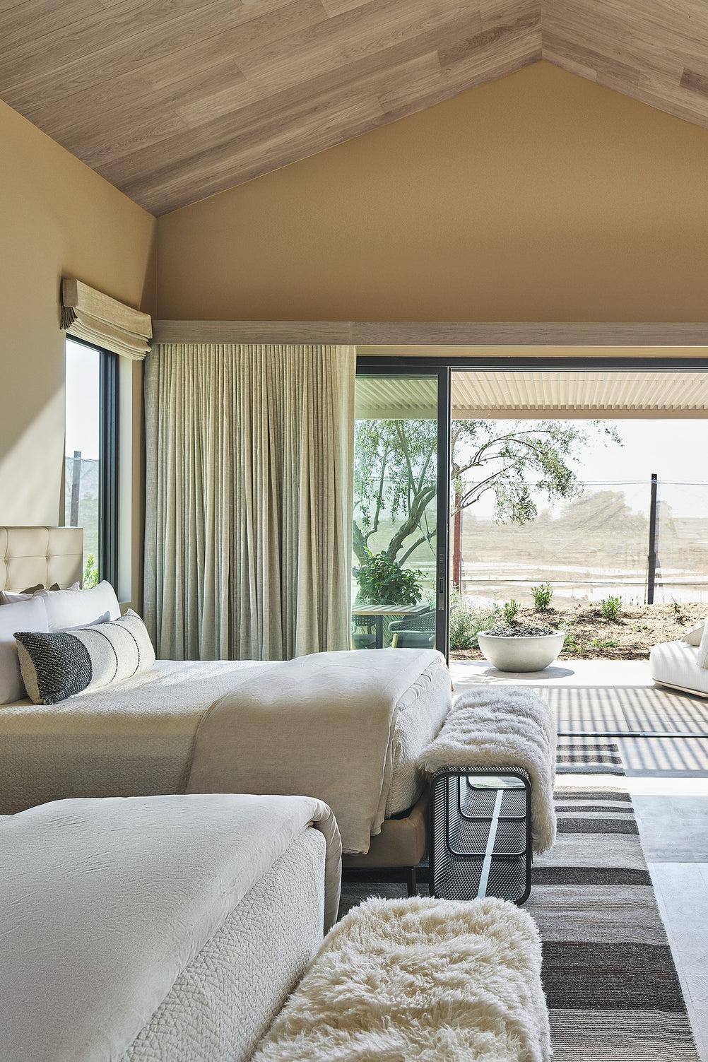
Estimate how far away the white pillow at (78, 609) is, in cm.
346.1
